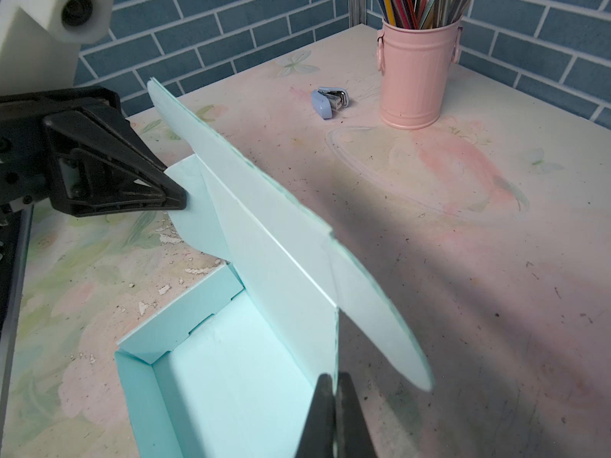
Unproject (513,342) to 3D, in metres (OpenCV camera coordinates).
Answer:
(0.171, 0.088, 0.194)

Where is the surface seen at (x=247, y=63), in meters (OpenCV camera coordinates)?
(-0.132, -0.364, 0.642)

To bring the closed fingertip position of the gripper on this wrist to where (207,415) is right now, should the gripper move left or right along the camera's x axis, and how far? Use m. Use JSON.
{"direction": "left", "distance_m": 0.086}

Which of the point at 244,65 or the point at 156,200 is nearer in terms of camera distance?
the point at 156,200

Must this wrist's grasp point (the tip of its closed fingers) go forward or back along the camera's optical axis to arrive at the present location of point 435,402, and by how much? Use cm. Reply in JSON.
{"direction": "forward", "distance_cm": 9.0}

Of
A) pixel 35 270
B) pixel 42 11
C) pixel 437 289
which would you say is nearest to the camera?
pixel 42 11

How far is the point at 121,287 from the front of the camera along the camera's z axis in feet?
0.997

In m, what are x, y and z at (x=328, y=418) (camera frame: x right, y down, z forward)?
(0.007, 0.050, 0.070)

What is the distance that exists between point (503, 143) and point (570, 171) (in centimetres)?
7.9

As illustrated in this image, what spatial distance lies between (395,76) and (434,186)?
0.480 ft

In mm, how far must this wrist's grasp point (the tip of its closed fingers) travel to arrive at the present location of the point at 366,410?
129

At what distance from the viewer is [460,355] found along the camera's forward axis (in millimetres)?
196

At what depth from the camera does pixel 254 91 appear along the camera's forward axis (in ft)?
1.710

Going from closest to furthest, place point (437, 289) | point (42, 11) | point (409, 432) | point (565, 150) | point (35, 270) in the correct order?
point (42, 11)
point (409, 432)
point (437, 289)
point (565, 150)
point (35, 270)

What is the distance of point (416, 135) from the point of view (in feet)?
1.196

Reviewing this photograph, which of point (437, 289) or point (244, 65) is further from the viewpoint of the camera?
point (244, 65)

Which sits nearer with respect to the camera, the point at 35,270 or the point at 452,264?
the point at 452,264

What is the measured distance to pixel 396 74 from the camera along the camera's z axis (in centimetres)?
33.2

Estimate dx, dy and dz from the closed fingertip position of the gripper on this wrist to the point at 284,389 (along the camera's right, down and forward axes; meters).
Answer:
(-0.025, 0.068, 0.116)

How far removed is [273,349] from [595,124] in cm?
52.4

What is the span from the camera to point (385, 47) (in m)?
0.327

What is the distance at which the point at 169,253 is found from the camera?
319 mm

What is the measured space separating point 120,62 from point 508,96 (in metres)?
0.691

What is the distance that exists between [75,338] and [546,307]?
0.445m

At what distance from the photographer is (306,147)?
39.1 cm

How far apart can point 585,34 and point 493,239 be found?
0.316 meters

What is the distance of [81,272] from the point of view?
32.7 cm
